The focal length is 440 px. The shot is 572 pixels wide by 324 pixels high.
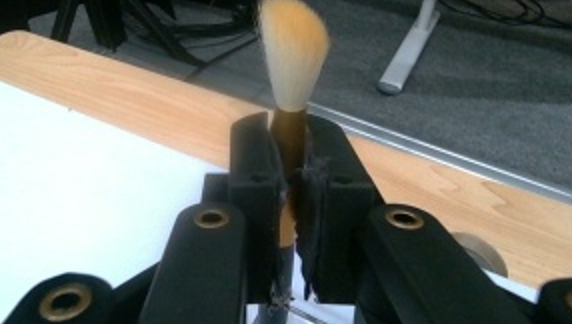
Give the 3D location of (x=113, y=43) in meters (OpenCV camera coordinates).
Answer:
(-0.607, -0.417, 1.445)

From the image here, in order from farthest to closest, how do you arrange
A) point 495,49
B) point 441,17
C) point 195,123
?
point 441,17
point 495,49
point 195,123

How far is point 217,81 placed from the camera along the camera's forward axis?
1409mm

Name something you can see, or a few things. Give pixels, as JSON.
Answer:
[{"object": "brush", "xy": [293, 63]}]

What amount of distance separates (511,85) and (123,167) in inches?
54.98

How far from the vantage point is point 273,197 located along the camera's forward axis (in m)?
0.08

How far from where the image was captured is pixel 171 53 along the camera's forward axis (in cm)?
140.3

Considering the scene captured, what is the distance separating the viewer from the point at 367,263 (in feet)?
0.25

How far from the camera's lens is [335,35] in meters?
1.58

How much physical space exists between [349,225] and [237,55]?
1483 mm

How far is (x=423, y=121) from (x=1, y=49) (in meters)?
1.12

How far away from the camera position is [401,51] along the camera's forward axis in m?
1.47

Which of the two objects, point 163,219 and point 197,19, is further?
point 197,19

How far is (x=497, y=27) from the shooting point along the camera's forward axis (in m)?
1.64

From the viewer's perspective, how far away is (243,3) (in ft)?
4.93

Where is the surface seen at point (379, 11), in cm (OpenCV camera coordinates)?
(35.7, -58.7, 169.5)

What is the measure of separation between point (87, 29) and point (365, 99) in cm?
102.2

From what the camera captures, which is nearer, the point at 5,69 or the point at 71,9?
the point at 5,69
